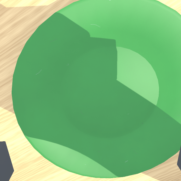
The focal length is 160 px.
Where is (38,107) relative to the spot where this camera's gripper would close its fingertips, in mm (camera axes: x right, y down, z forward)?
(-54, -22, 63)

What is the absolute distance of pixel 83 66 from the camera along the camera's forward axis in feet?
0.52

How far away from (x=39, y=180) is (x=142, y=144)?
144 mm

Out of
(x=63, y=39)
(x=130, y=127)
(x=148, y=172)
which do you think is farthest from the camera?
(x=148, y=172)

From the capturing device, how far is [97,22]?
0.437ft

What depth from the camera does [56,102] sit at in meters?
0.17

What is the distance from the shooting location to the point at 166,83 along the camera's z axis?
0.16m

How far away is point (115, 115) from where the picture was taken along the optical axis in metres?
0.18

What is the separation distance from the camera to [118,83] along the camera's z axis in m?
0.16

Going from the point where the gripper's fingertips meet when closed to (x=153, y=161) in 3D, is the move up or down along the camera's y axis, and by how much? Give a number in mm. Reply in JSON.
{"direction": "down", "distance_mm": 41}

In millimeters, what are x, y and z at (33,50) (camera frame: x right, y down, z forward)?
(-47, -33, 133)

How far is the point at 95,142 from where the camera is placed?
187mm

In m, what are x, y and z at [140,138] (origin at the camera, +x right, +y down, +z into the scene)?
(0.057, 0.055, 0.184)

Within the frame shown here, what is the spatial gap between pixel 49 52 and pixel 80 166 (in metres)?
0.13

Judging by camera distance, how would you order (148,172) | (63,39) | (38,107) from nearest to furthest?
(63,39), (38,107), (148,172)

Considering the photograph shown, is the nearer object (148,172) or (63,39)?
(63,39)

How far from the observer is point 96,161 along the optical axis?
185 mm

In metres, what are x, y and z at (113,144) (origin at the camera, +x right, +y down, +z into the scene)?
(0.027, 0.063, 0.188)

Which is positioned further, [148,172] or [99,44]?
[148,172]

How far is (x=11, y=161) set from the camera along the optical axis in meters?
0.20

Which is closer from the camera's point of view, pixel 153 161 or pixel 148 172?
pixel 153 161

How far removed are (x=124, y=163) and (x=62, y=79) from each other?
0.390 ft

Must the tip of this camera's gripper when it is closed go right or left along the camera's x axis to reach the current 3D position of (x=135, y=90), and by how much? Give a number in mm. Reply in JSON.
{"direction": "right", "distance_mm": 44}

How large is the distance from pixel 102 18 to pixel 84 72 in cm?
5.2

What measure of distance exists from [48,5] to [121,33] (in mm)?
69

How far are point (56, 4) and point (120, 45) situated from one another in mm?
67

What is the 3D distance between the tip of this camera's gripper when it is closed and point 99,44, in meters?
0.10
